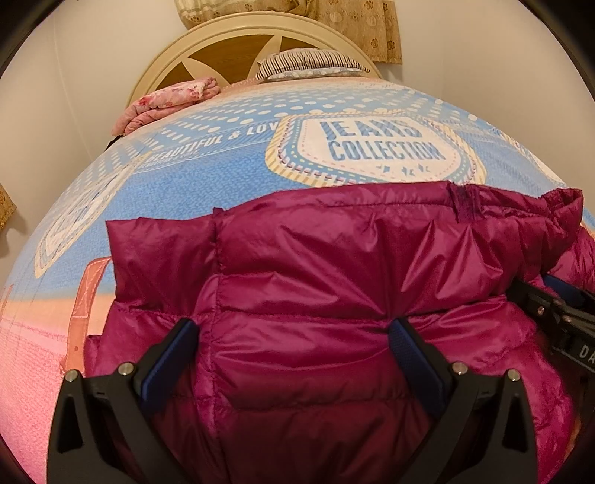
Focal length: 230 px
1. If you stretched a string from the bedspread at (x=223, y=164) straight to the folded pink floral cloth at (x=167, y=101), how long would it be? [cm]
The bedspread at (x=223, y=164) and the folded pink floral cloth at (x=167, y=101) are 88.8 centimetres apart.
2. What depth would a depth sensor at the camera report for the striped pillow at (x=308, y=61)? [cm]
From where the picture was taken, the striped pillow at (x=308, y=61) is about 88.1 centimetres away.
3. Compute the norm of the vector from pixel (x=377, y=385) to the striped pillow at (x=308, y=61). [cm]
The real-world distance between pixel (x=377, y=385) and the striped pillow at (x=308, y=61) is approximately 133.8 centimetres.
